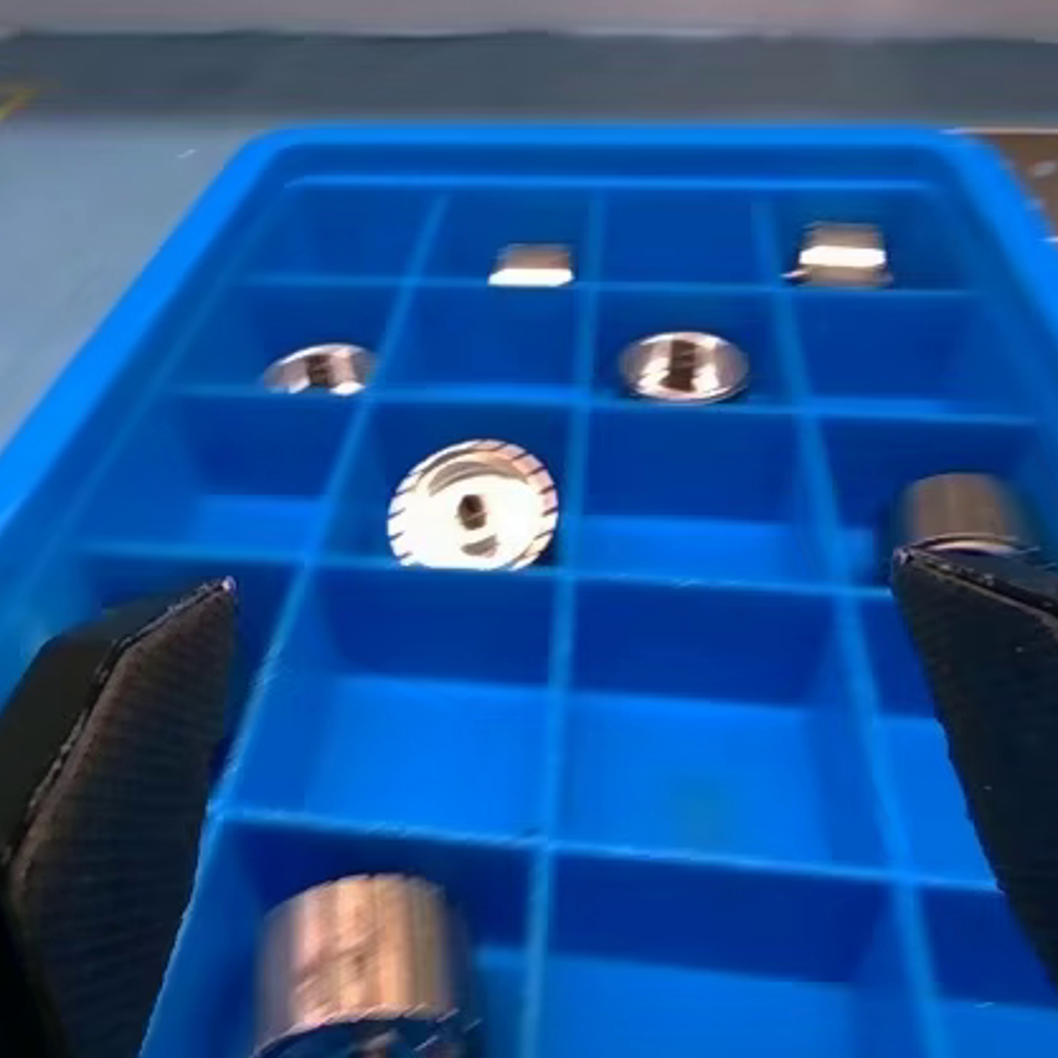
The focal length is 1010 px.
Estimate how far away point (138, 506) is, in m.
0.24
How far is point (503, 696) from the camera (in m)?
0.22
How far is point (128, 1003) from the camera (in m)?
0.07
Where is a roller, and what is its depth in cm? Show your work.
Location: (356, 962)
Edge pixels: (260, 967), (465, 967)
Apparent size = 465 - 260 = 205 px
Actual size ≈ 3.2 cm
Depth = focal length · actual size / apparent size = 1010 · 3.2 / 205 = 15.8 cm
